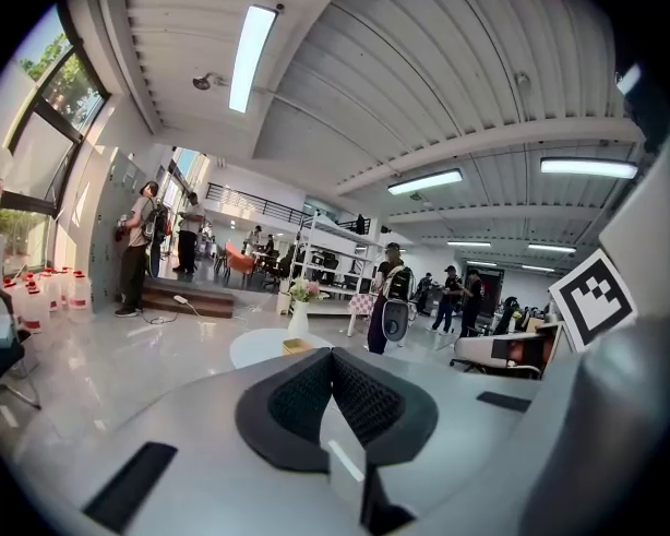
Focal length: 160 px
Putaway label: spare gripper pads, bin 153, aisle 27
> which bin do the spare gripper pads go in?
Bin 153.
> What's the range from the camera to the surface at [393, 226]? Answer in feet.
15.6 feet.
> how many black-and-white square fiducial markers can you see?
One.
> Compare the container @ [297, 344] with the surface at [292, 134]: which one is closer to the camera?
That would be the container @ [297, 344].
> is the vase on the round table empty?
No, it has flowers in it.
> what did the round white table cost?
Can't tell from a photo.
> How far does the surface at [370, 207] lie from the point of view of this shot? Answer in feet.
Somewhere near 13.2 feet.
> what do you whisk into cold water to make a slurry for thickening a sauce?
Cornstarch.
